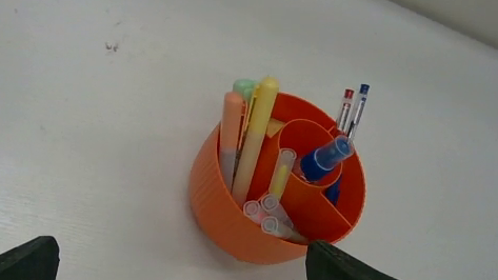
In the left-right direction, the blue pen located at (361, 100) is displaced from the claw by 15.5 cm to the right.
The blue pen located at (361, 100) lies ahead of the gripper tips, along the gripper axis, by 22.3 cm.
